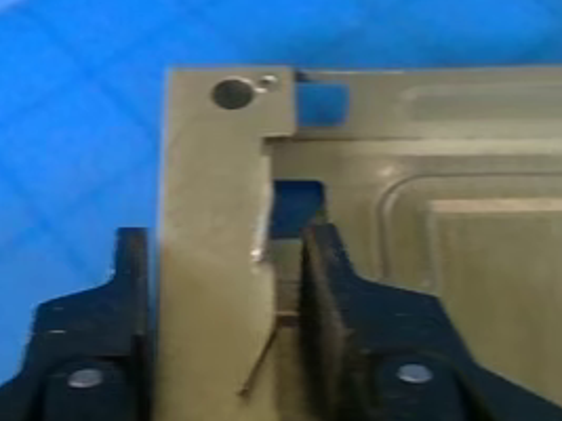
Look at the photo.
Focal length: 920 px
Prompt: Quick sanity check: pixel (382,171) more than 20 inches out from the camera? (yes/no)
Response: no

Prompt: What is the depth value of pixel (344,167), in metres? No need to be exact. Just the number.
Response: 0.21

